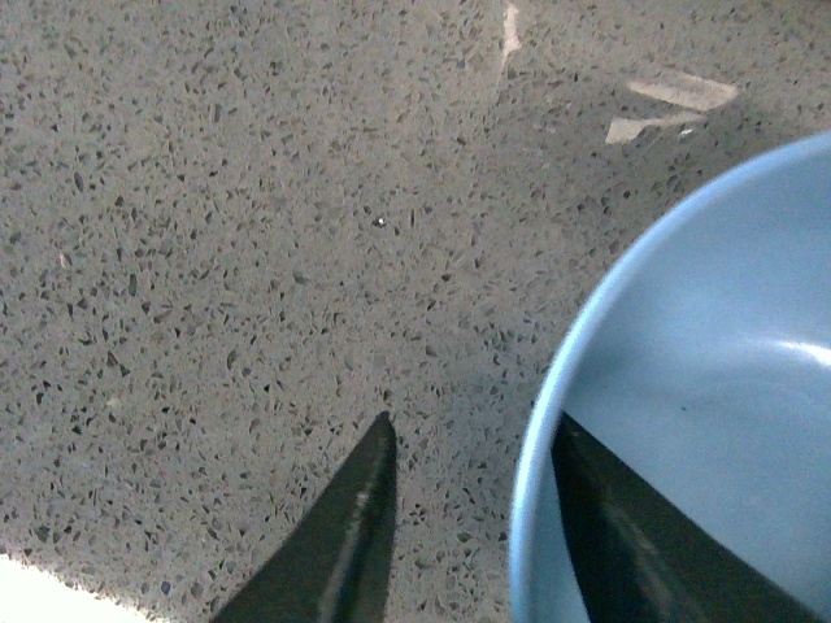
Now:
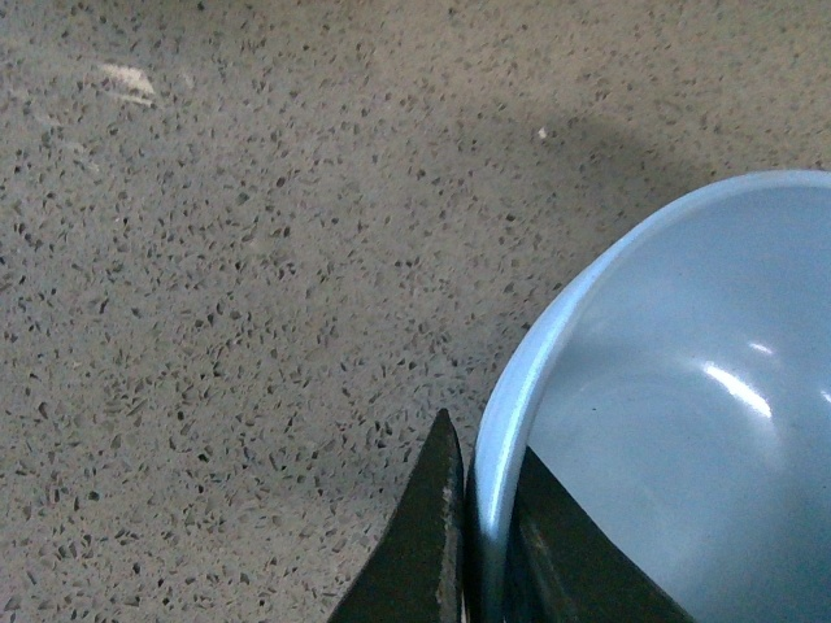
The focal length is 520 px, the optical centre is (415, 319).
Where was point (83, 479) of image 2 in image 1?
out of view
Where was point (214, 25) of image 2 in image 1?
out of view
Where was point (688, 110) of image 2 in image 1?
out of view
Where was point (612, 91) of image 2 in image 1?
out of view
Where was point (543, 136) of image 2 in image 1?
out of view
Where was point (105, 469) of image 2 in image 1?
out of view
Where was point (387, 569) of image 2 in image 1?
on the gripper
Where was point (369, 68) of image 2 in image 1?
out of view
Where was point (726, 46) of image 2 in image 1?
out of view
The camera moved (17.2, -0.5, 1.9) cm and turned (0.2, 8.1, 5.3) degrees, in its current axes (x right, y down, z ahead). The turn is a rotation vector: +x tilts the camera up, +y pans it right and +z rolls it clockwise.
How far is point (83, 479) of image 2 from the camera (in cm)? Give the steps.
Same point in image 1: out of view, so can't triangulate
Depth ~ 12.1 cm
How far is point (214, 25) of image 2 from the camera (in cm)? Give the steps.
Same point in image 1: out of view, so can't triangulate
Depth ~ 15.1 cm
